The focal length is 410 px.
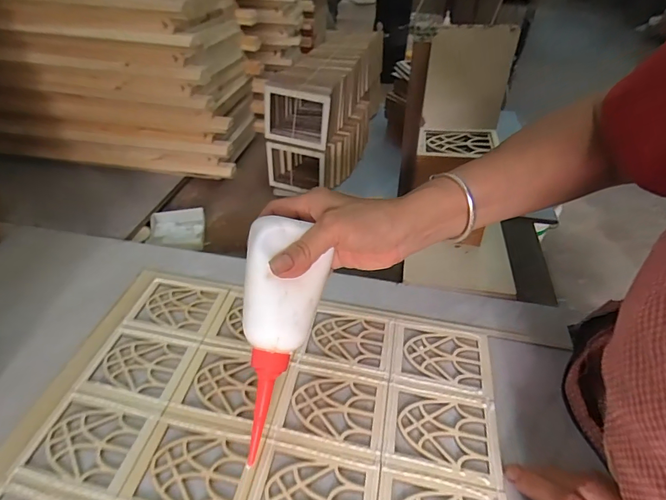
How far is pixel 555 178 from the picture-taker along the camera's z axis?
1.076ft

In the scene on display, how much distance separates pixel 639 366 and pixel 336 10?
163.9cm

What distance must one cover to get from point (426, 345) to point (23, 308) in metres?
0.421

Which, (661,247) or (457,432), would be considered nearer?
(661,247)

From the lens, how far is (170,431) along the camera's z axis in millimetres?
313

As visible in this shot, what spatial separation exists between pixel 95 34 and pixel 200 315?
38.2 centimetres

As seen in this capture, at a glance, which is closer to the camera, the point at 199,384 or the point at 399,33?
the point at 199,384

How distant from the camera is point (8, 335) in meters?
0.394

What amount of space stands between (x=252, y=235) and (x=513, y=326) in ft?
0.900

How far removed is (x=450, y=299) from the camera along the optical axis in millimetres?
438

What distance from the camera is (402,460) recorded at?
30.5 centimetres

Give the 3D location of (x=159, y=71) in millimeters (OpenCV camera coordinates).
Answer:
(-224, -229, 515)

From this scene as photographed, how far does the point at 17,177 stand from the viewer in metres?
0.608

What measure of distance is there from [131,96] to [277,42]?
1.200 ft

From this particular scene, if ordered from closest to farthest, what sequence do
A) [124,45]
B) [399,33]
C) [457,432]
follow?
[457,432]
[124,45]
[399,33]

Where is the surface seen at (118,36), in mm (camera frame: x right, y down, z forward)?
(-262, -261, 488)

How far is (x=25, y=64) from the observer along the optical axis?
1.771 feet

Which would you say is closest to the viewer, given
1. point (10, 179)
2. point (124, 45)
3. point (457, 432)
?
point (457, 432)

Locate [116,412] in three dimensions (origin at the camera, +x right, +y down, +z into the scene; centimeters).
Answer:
(-17.6, 13.2, 32.2)

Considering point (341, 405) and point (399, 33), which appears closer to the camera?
point (341, 405)

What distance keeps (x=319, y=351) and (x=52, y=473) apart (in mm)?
220

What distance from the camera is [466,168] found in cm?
33.7

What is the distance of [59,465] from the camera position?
291 mm
